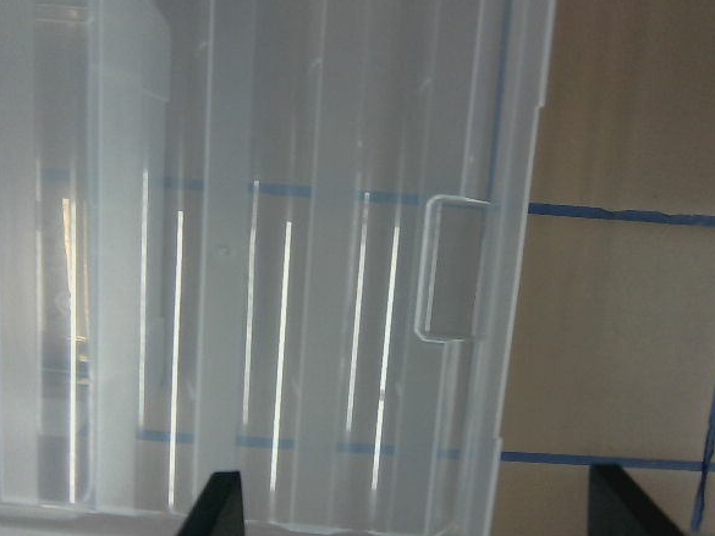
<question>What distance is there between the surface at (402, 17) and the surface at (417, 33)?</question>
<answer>1.8 centimetres</answer>
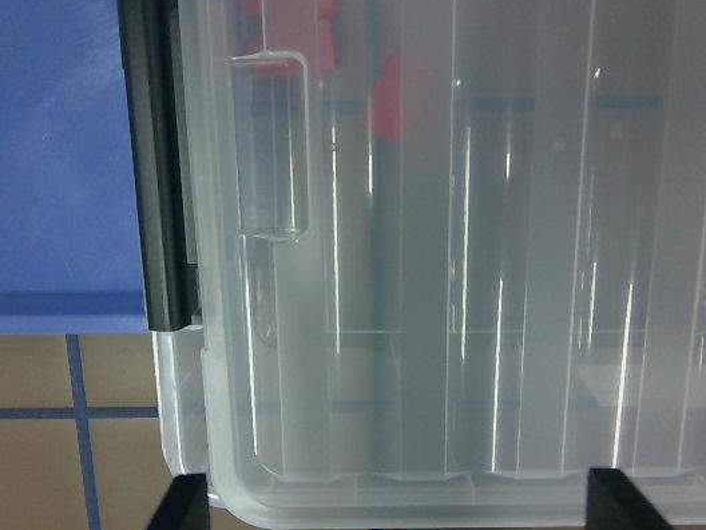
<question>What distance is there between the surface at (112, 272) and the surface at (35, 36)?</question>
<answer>17.3 centimetres</answer>
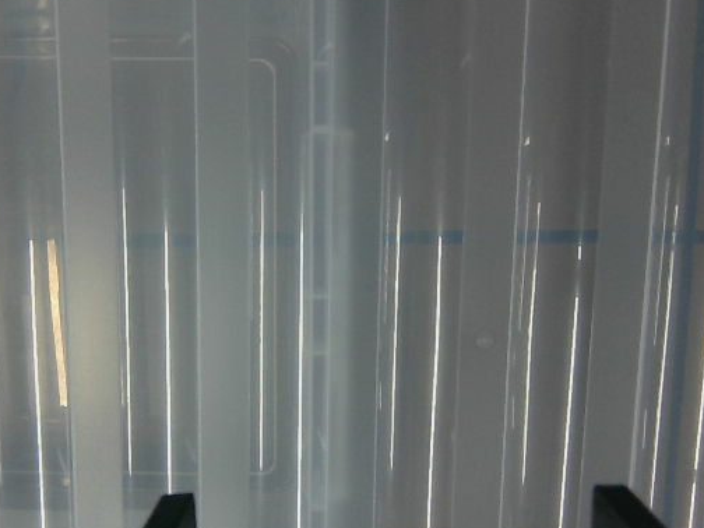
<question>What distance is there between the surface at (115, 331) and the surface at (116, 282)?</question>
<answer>3.7 centimetres</answer>
